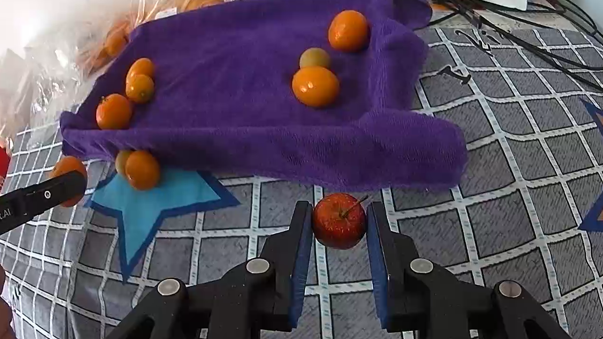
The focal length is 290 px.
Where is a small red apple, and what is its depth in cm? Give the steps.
Position in the image: (339, 225)
Endpoints: (339, 192), (339, 249)
Span in pixels = 249 - 192 = 57 px
True span ~ 2.3 cm
Distance from the camera = focal length * true span / span in pixels = 290 * 2.3 / 57 = 11.7 cm
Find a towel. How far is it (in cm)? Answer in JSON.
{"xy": [248, 79], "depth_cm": 25.9}
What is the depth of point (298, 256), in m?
0.083
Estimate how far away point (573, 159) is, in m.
0.164
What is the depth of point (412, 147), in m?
0.158
